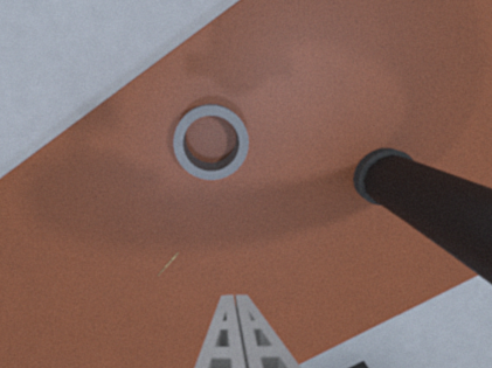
- hand lateral shift for the surface at 346,155: 206 mm to the right
- sideways alignment to the surface at 345,75: 188 mm to the right
- the surface at 346,155 forward separation from fingertips along the gripper's axis: 337 mm
- the roll of tape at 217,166 distance from fingertips: 313 mm
- the surface at 345,75 axial distance ahead of gripper: 335 mm
- range to the surface at 282,174 from gripper tips: 358 mm
